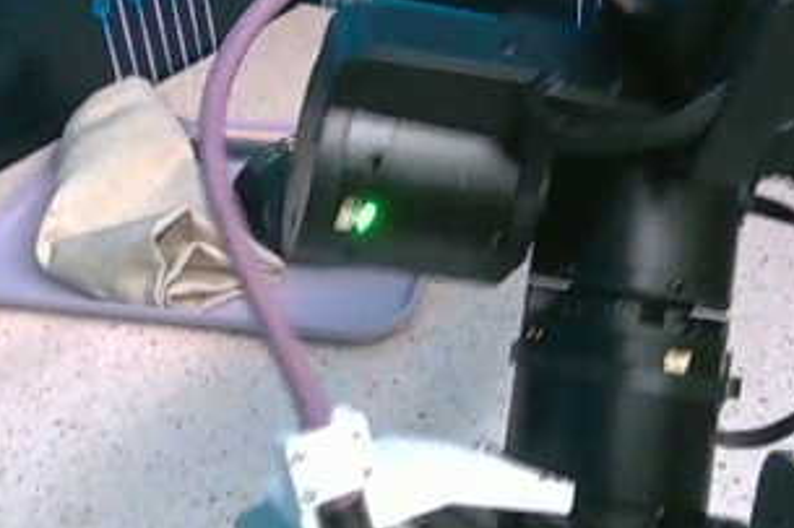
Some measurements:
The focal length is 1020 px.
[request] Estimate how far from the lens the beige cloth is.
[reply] Measured from the camera, the beige cloth is 60.6 centimeters away.
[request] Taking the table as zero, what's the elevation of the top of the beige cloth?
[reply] The top of the beige cloth is 6.1 centimeters above the table.
